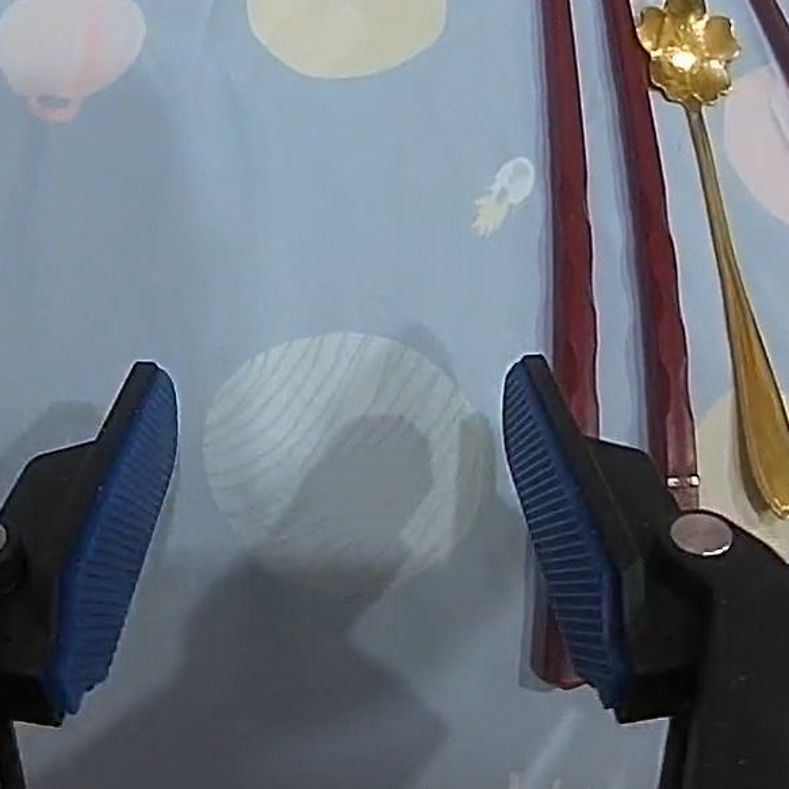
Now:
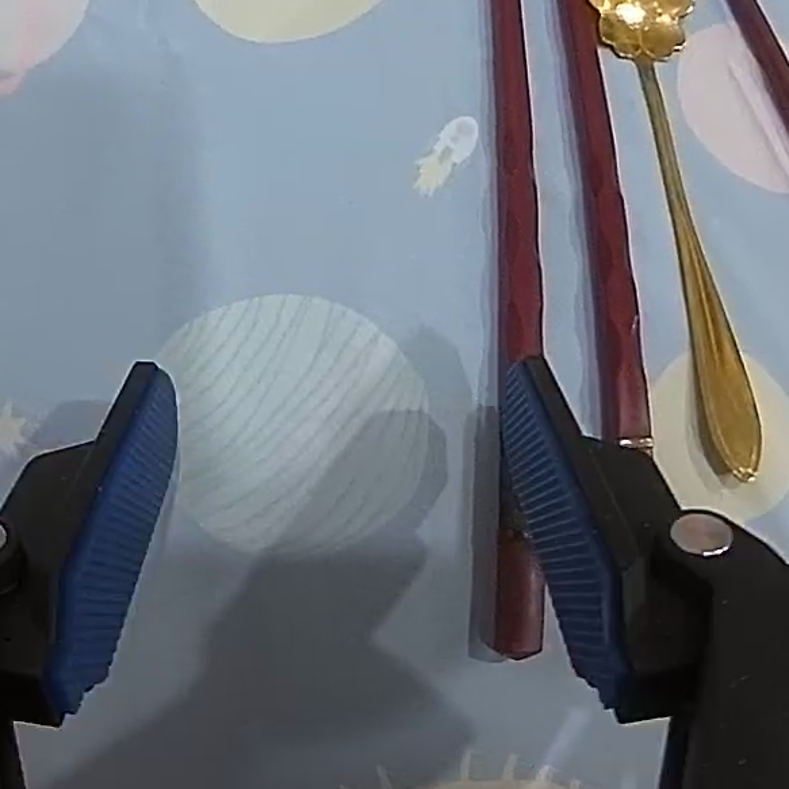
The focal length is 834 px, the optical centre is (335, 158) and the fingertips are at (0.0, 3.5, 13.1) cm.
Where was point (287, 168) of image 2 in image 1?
[346, 206]
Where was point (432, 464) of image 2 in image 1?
[491, 503]
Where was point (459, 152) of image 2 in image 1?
[515, 193]
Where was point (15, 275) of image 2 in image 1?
[73, 307]
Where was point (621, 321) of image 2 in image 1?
[670, 363]
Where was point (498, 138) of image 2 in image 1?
[552, 179]
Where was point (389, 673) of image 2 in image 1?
[420, 693]
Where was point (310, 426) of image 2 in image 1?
[369, 463]
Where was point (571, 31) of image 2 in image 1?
[623, 73]
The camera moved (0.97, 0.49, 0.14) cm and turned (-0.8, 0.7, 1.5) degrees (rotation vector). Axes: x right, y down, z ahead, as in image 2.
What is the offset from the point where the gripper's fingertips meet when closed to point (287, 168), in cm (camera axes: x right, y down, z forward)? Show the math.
Match in image 1: (346, 206)
Lens distortion: small
With the camera's turn undone = (346, 206) rotated by (0.8, -0.7, -1.5) degrees = (337, 194)
Disparity in x = 337 - 287 = 50 px
Pixels from centre = 337 - 335 = 2 px
Depth = (focal length × move right - pixels from centre × move ahead) / disparity = (834 × 0.97 - 2 × 0.14) / 50 = (808.98 - 0.28) / 50 = 808.7 / 50 = 16.2 cm
Right of the camera = (x - centre x) × depth / focal length = (287 - 335) × 16.2 / 834 = -0.9 cm
Down from the camera = (y - centre y) × depth / focal length = (168 - 158) × 16.2 / 834 = 0.2 cm
From the fingertips = (right, down, depth) - fingertips = (-0.9, 0.2, 16.2) - (0.0, 3.5, 13.1) = (-0.9, -3.3, 3.1) cm
Between the fingers? no
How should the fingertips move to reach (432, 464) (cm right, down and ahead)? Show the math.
Match in image 1: (491, 503)
Lens distortion: too large to triangulate
Depth by eye ≈ 13.4 cm
Right of the camera ≈ 1.6 cm
Down from the camera ≈ 5.2 cm
From the fingertips = (right, down, depth) - fingertips = (1.6, 5.2, 13.4) - (0.0, 3.5, 13.1) = (1.6, 1.7, 0.3) cm
Between the fingers? maybe
